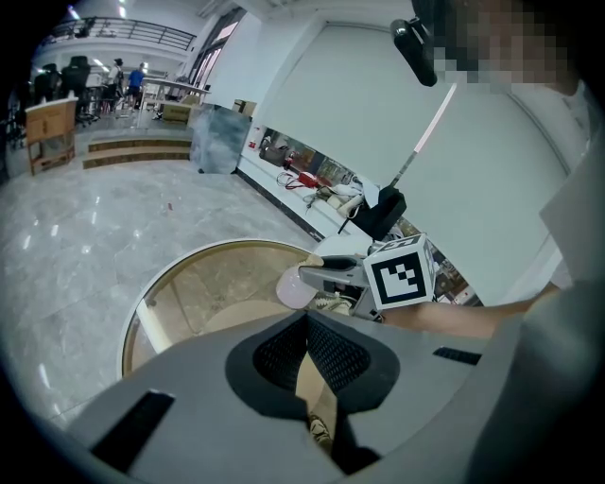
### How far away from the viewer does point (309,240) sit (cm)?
approx. 140 cm

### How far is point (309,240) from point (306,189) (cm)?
approx. 51 cm

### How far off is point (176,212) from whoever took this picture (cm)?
approx. 82 cm

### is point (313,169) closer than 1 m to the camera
no

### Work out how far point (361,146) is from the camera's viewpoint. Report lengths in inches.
approx. 46 in

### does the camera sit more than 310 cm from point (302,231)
no

